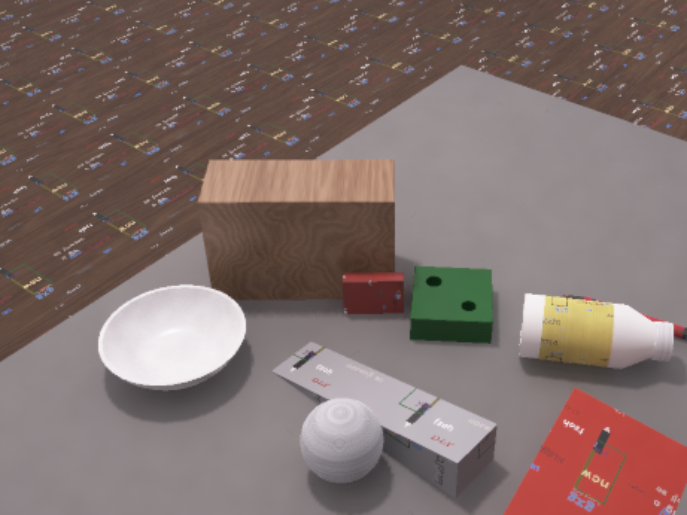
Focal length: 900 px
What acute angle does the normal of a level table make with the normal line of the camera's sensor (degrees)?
around 51°
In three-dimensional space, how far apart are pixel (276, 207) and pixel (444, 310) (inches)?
around 6.2 in
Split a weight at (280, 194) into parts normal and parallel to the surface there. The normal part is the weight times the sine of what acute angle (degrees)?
around 89°
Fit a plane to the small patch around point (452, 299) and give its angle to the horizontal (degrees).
around 0°
